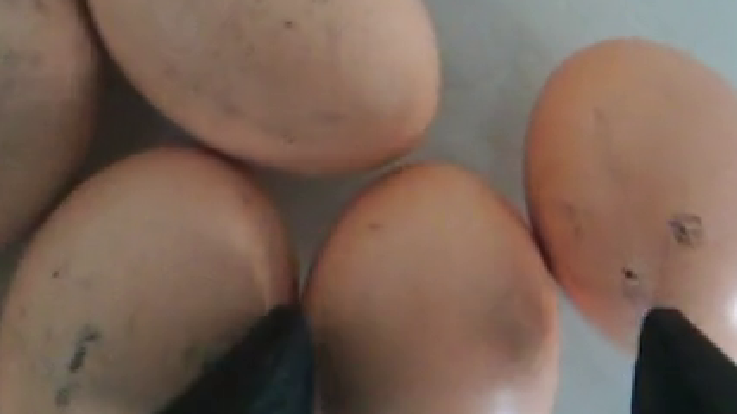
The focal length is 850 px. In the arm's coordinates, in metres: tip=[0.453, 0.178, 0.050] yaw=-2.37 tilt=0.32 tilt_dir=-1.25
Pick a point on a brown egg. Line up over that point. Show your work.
Brown egg: at (435, 342)
Where the gripper would land: (474, 356)
Gap right in the image ≈ -0.005 m
Gap up in the image ≈ 0.002 m
Image right, in the arm's axes = (cos(yaw), sin(yaw)) = (cos(-2.37), sin(-2.37)) = (-0.717, -0.697)
Image up, in the arm's axes = (-sin(yaw), cos(yaw)) = (0.697, -0.717)
Move = gap right × image right + gap up × image up = -0.005 × (-0.717, -0.697) + 0.002 × (0.697, -0.717) = (0.005, 0.002) m
Target = tip + move = (0.453, 0.178) + (0.005, 0.002) = (0.458, 0.180) m
Distance to move = √(0.005² + 0.002²) = 0.005 m
Lined up already (within 0.02 m)? 0.005 < 0.02, so yes
